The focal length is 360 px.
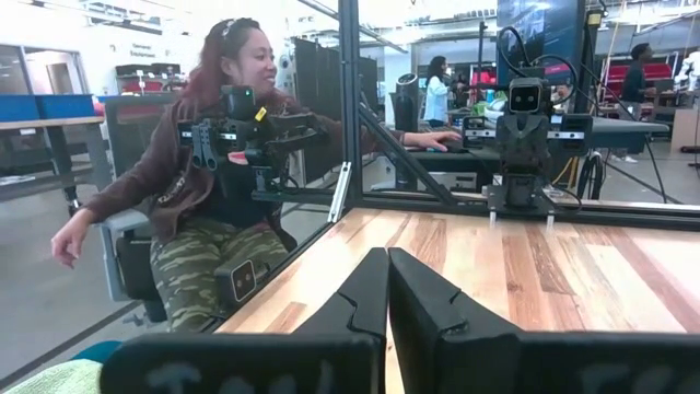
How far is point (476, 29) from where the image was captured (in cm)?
413.4

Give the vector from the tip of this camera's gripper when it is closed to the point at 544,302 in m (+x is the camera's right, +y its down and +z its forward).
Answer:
(0.229, 0.110, 0.331)

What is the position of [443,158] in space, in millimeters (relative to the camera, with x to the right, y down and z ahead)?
(289, -128, 1117)

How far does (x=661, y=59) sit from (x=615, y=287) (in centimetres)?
483.8

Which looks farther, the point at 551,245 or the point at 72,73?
the point at 72,73

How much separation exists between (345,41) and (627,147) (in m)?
0.871

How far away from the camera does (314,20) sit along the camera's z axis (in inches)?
174.43

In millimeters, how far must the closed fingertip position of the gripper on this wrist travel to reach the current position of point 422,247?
517

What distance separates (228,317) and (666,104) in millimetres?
5294

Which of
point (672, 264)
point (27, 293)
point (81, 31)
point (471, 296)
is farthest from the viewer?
point (81, 31)

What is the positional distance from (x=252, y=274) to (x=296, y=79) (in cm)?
363.4

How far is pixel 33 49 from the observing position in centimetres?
360.6

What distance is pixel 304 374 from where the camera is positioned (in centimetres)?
3.6

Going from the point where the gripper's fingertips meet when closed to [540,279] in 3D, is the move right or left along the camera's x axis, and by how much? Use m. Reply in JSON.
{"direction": "right", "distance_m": 0.255}

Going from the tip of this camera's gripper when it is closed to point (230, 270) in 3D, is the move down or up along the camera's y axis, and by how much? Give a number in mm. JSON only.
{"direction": "down", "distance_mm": 69}

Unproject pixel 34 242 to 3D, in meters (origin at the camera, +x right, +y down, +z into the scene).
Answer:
(-2.532, 0.346, 2.811)

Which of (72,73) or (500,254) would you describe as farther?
(72,73)

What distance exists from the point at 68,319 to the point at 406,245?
2.028m

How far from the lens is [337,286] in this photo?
1.629ft

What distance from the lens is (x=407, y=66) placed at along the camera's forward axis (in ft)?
13.762

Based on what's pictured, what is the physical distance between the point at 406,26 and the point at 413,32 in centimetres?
11.0

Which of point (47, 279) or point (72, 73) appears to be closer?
point (47, 279)

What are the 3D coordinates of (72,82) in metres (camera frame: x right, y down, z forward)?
(-3.021, -1.261, 3.813)

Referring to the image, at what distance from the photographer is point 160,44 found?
416.4 cm

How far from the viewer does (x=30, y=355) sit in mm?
1555

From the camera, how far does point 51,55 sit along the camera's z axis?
145.00 inches

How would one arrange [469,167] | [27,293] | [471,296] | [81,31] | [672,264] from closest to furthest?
[471,296], [672,264], [469,167], [27,293], [81,31]
